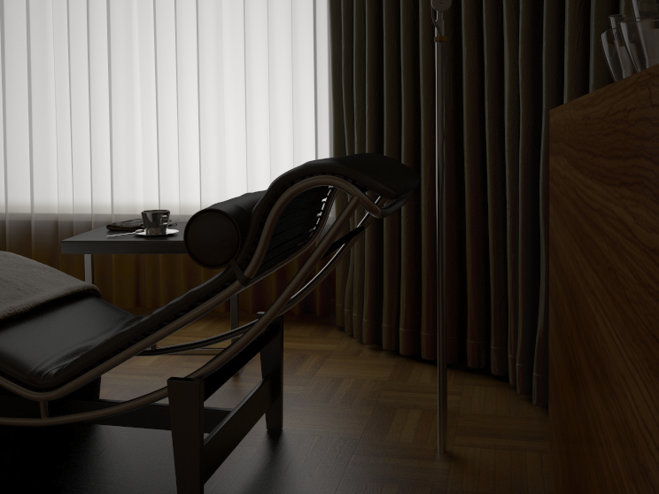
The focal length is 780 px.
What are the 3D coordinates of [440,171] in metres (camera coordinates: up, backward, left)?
(0.20, -2.03, -0.29)

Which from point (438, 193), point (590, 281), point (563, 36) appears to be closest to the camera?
point (590, 281)

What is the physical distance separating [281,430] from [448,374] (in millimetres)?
757

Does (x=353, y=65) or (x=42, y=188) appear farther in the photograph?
(x=42, y=188)

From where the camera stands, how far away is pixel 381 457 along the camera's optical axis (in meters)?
2.11

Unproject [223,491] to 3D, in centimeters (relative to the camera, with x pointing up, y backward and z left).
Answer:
(-58, -192, 25)

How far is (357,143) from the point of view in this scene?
10.2ft

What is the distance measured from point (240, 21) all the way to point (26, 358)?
2060 mm

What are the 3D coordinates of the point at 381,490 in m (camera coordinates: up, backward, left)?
(-0.58, -1.93, -0.12)

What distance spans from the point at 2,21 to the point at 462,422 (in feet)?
9.28

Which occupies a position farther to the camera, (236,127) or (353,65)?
(236,127)

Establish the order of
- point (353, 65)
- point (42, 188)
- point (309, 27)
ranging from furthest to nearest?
1. point (42, 188)
2. point (309, 27)
3. point (353, 65)

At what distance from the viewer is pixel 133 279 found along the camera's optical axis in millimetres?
3690

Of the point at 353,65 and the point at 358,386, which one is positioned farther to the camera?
the point at 353,65

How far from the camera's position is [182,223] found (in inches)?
116

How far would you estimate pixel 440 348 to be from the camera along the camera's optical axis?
209cm

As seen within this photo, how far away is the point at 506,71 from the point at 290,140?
4.04ft

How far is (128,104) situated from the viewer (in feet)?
11.7

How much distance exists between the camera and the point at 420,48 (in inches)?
109

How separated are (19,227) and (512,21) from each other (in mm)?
2575

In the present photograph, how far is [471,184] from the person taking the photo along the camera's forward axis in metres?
2.69

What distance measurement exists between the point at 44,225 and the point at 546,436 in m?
2.56

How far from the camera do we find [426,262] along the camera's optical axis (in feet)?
9.38
